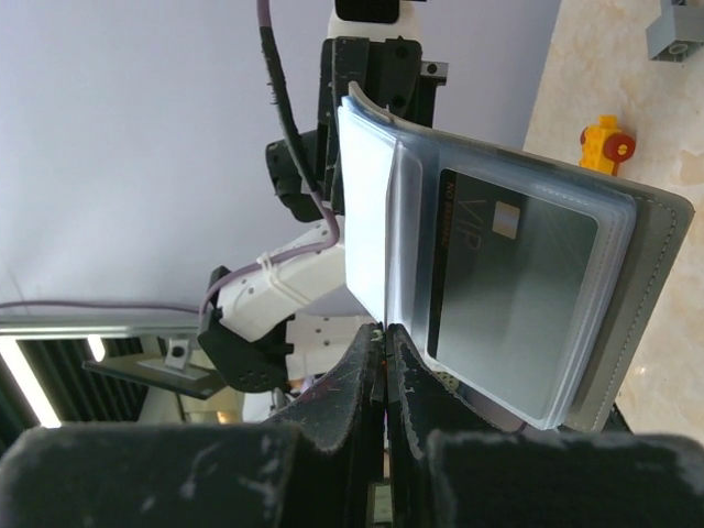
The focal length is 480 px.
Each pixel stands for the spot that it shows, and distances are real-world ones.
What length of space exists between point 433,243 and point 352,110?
2.50 inches

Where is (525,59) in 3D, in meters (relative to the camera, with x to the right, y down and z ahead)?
(0.252, -0.297, 0.668)

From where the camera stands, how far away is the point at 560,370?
15.2 cm

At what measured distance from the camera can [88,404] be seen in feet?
11.79

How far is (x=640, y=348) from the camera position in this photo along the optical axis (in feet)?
1.41

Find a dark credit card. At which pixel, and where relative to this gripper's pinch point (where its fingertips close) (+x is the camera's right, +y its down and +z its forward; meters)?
[514,297], offset (0.044, -0.010, 0.007)

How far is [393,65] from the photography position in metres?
0.27

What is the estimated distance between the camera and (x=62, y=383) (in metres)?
3.28

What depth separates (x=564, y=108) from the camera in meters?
0.57

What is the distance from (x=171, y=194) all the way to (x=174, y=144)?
0.09m

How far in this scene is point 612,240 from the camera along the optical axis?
122 millimetres

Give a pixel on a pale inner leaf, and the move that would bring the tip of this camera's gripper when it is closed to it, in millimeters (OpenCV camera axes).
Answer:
[366, 219], offset (-4, -40, 53)

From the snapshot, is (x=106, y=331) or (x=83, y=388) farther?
(x=83, y=388)

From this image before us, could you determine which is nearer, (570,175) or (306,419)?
(306,419)

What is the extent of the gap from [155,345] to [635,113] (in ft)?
3.17

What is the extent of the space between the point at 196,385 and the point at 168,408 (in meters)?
4.10

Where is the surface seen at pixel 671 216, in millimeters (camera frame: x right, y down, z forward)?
(84, -13, 117)

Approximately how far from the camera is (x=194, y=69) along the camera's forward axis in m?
0.68

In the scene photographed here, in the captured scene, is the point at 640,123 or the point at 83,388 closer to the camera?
the point at 640,123
